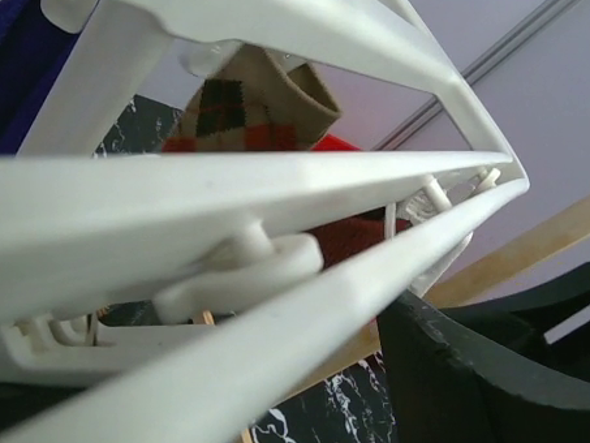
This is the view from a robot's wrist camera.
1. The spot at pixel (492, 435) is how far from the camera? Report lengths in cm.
6.9 centimetres
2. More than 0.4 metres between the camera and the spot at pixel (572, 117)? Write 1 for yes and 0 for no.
1
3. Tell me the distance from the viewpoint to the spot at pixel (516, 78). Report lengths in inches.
38.4 inches
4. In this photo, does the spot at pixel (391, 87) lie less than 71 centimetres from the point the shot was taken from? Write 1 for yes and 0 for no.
0
